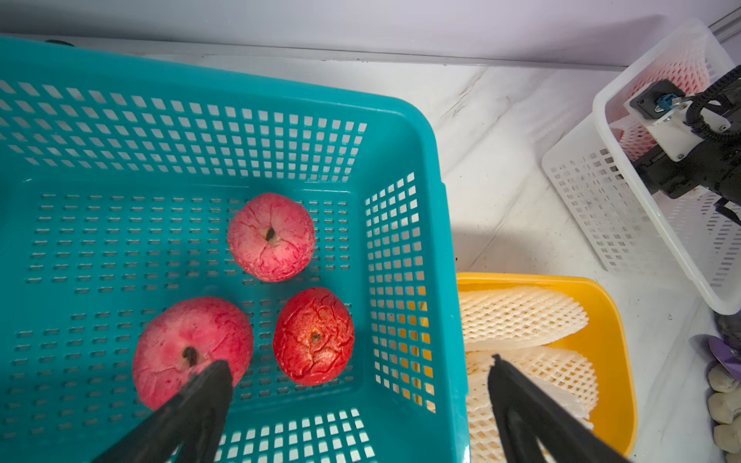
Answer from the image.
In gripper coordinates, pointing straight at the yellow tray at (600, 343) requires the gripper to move down.
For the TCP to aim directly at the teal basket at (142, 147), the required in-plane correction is 16.9 centimetres left and 5.0 centimetres up.
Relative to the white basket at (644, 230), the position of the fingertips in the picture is lower.
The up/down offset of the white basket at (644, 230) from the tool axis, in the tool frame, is 4.2 centimetres down.
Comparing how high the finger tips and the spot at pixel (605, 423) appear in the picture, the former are higher.
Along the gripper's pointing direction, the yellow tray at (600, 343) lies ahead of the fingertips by 14.1 centimetres.
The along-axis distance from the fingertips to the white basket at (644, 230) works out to 18.9 centimetres.
